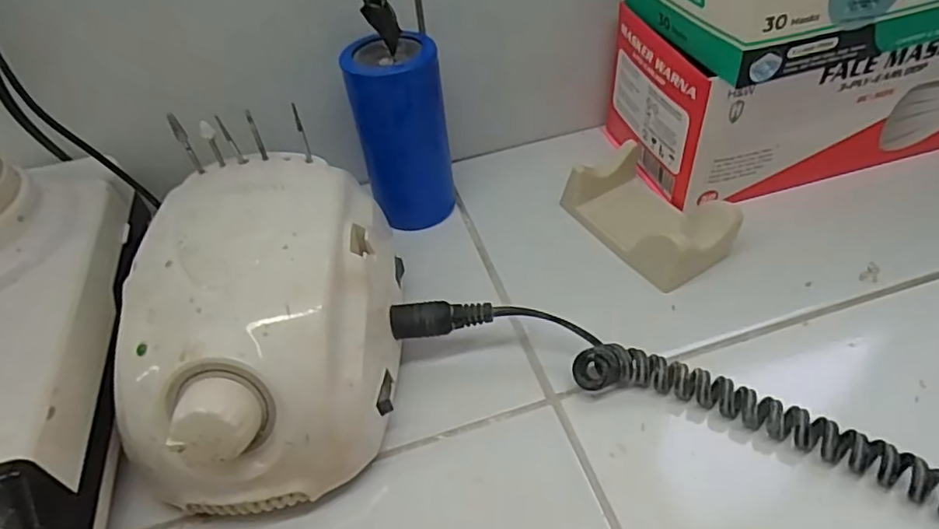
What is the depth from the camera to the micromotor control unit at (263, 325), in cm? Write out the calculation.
Edges: (257, 158), (257, 512)
Physical size across the view ≈ 15.1 cm
Apparent size = 512 - 158 = 354 px
Focal length ≈ 590 px
Distance from the camera = focal length × physical size / apparent size = 590 × 15.1 / 354 = 25.2 cm
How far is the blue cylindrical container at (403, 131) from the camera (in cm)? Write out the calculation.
Edges: (380, 37), (404, 231)
Physical size across the view ≈ 10.7 cm
Apparent size = √((404 - 380)² + (231 - 37)²) = 195 px
Distance from the camera = focal length × physical size / apparent size = 590 × 10.7 / 195 = 32.4 cm
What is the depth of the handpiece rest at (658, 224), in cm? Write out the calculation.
Edges: (573, 168), (719, 261)
Physical size across the view ≈ 9.4 cm
Apparent size = √((719 - 573)² + (261 - 168)²) = 173 px
Distance from the camera = focal length × physical size / apparent size = 590 × 9.4 / 173 = 32.1 cm
